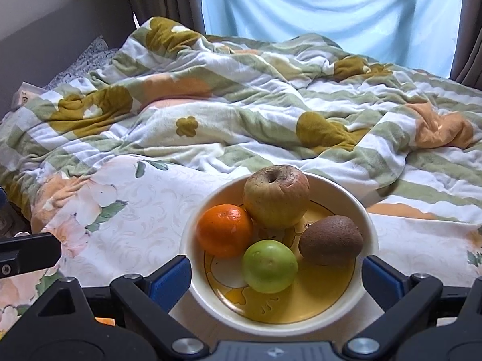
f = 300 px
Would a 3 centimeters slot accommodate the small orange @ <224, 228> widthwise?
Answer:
no
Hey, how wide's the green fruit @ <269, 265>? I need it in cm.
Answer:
roughly 5.0 centimeters
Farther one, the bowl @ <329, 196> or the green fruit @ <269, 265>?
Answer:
the bowl
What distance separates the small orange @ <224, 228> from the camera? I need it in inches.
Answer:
roughly 11.3 inches
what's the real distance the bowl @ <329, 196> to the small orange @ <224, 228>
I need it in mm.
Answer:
roughly 130 millimeters
